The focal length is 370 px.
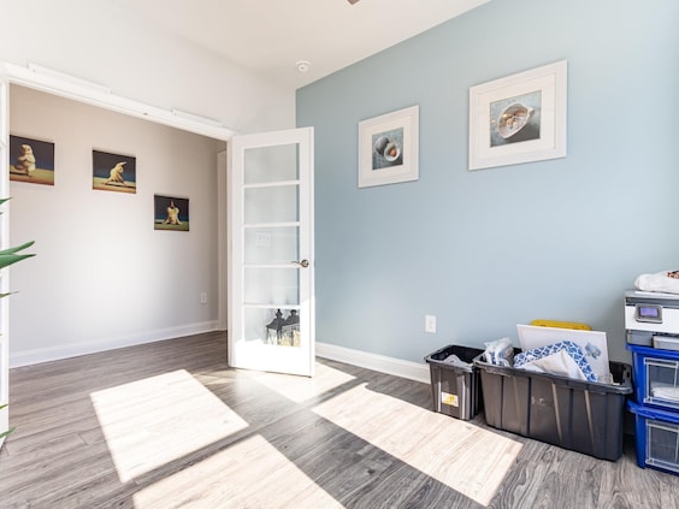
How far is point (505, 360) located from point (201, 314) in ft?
11.5

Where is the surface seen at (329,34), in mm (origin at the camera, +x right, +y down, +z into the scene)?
(-76, -1633, 2710)

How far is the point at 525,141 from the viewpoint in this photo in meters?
2.24

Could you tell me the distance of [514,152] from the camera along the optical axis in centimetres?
228

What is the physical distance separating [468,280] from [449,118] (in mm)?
1140

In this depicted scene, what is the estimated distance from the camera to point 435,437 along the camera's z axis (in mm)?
1919

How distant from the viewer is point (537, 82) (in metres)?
2.19

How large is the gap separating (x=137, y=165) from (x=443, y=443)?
3817 mm

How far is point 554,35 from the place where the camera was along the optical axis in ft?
7.05

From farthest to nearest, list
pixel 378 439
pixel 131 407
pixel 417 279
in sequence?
1. pixel 417 279
2. pixel 131 407
3. pixel 378 439

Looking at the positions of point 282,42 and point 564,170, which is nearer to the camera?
point 564,170

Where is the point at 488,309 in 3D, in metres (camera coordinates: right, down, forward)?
(0.97, 0.36, 2.41)

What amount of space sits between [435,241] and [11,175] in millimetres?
3499

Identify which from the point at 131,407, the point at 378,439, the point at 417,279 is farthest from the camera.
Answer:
the point at 417,279

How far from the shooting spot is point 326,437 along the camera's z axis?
1913 mm

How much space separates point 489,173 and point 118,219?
349 centimetres

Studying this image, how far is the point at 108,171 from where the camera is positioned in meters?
3.61

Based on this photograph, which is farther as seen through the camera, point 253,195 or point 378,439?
point 253,195

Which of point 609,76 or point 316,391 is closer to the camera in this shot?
point 609,76

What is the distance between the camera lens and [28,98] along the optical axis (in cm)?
311

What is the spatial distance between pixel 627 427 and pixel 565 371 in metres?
0.54

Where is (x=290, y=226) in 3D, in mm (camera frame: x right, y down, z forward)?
(-387, -219, 2896)

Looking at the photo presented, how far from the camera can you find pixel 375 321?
3.01 metres
